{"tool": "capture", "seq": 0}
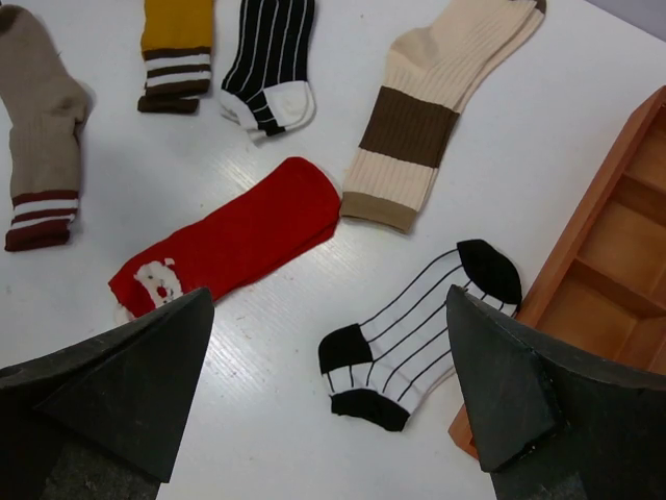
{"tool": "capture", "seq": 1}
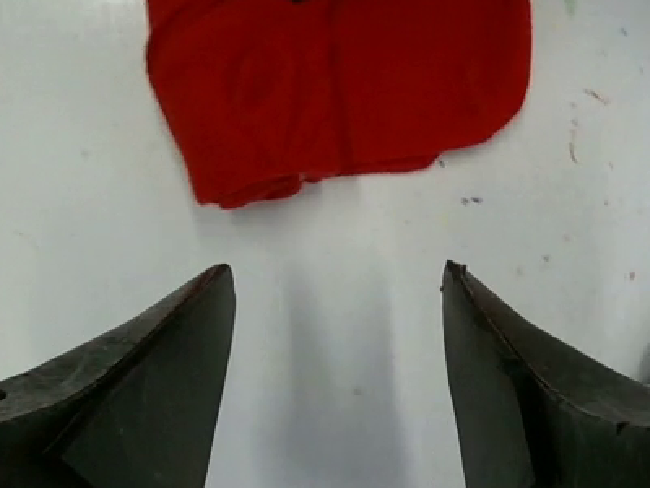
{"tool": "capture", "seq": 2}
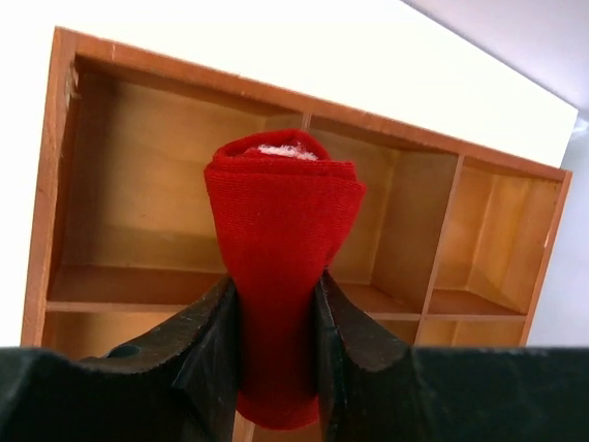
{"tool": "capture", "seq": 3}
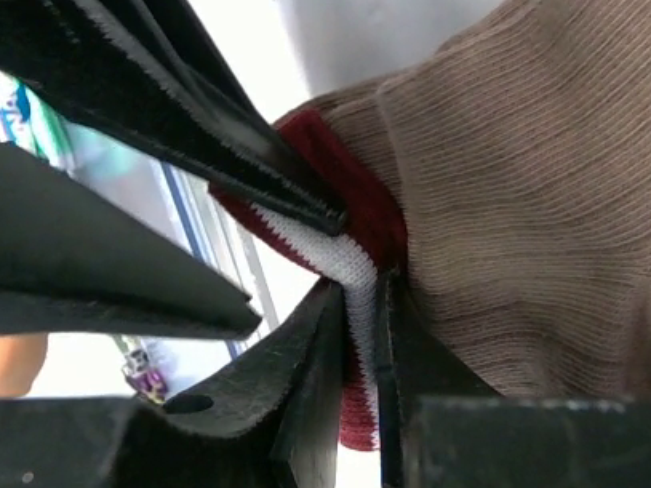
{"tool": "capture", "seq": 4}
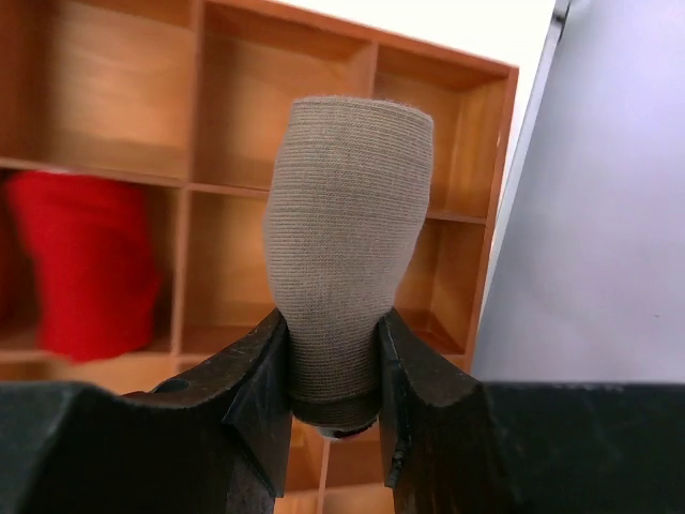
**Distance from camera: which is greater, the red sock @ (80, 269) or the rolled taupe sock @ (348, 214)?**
red sock

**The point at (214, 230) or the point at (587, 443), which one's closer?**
point at (587, 443)

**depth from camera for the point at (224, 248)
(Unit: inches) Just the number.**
9.4

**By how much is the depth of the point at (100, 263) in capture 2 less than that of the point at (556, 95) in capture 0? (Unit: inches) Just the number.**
8.7

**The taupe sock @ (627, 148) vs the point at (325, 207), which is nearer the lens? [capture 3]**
taupe sock @ (627, 148)

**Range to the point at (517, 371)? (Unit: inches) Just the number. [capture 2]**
1.3

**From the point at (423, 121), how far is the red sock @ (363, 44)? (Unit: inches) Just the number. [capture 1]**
1.1

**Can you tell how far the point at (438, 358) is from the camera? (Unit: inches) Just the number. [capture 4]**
3.5

